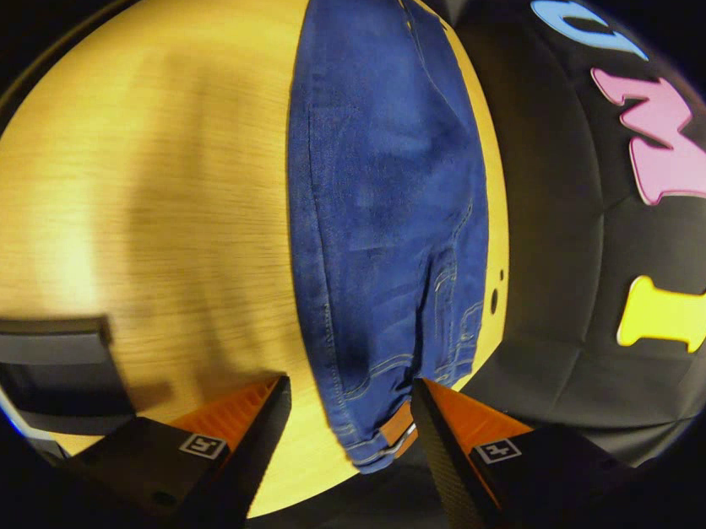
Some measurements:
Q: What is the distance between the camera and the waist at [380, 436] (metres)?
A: approx. 0.168 m
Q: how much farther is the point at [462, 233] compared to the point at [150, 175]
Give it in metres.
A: approx. 0.177 m
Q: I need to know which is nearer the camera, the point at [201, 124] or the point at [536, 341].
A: the point at [201, 124]
